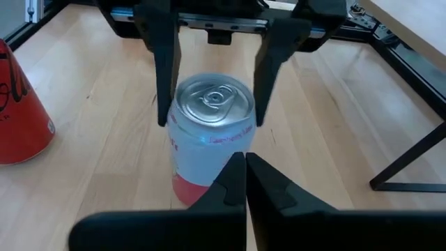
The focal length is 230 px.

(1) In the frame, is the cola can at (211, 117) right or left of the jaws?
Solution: left
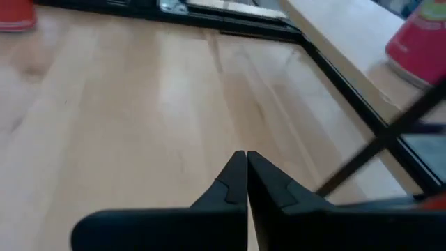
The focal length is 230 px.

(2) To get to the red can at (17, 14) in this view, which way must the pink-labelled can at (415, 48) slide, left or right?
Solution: left
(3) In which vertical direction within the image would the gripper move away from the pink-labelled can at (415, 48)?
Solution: down
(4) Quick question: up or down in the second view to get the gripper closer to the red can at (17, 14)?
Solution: up
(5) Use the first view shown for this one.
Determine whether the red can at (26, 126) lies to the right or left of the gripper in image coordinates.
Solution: left
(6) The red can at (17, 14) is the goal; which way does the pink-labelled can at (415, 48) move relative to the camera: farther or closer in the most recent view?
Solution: farther
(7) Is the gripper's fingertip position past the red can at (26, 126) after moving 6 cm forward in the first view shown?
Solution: No.
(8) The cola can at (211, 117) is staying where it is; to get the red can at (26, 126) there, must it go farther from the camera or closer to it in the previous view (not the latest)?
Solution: closer
